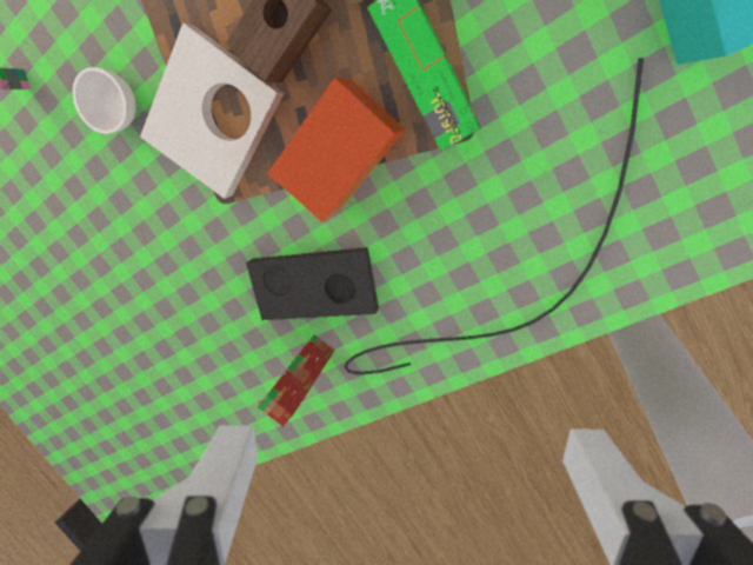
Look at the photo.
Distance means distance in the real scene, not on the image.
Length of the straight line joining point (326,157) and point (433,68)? 10.1 cm
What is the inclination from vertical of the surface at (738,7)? 90°
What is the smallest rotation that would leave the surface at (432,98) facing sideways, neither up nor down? 90°
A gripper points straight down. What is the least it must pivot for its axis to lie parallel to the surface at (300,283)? 90°
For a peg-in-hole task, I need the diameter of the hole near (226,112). 4.7 cm
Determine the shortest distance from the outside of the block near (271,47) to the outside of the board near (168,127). 0.6 cm
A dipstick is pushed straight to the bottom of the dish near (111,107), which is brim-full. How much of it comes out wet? 2.0 cm
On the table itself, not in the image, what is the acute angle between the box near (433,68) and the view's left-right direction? 59°
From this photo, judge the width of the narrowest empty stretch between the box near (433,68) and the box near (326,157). 2.1 cm
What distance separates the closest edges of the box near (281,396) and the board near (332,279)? 2.4 cm
